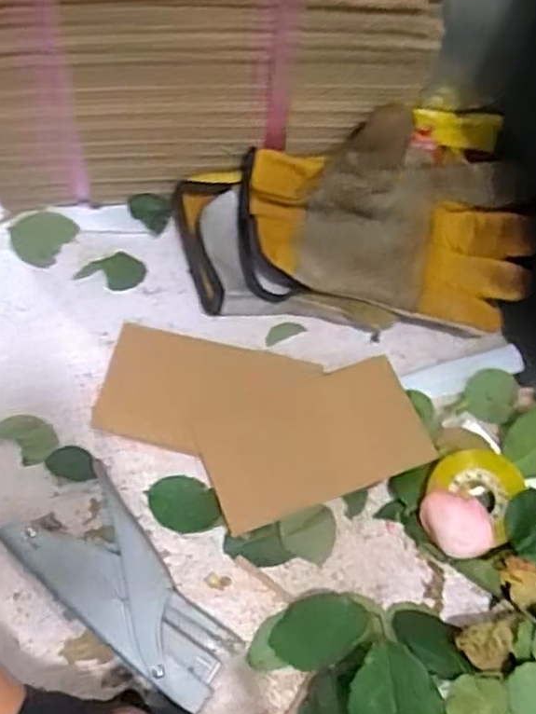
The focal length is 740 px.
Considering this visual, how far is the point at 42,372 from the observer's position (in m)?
0.502

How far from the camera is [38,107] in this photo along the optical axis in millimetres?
472

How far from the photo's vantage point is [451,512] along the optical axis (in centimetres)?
44.1

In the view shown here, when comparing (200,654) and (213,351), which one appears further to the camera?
(213,351)

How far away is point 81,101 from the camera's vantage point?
1.543ft

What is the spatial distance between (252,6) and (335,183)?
0.388 feet

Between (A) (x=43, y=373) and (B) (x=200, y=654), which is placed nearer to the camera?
(B) (x=200, y=654)

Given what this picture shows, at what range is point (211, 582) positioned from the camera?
17.40 inches

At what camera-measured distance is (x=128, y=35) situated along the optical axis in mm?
430

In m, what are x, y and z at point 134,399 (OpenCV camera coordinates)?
(-0.089, 0.028, 0.494)

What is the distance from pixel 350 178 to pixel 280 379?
138 mm

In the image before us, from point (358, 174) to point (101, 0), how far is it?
0.181 m

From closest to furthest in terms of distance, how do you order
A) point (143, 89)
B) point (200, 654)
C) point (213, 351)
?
point (200, 654), point (143, 89), point (213, 351)

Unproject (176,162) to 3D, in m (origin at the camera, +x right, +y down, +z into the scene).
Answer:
(-0.063, -0.134, 0.520)

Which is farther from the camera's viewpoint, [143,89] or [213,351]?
[213,351]

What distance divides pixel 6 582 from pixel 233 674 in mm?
146

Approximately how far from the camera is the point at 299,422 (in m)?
0.483

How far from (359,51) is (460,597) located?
331 mm

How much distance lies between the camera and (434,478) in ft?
1.517

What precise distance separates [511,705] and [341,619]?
0.100m

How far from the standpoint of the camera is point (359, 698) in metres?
0.386

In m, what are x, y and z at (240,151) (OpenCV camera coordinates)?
(-0.019, -0.139, 0.513)

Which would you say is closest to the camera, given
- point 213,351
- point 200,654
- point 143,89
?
point 200,654
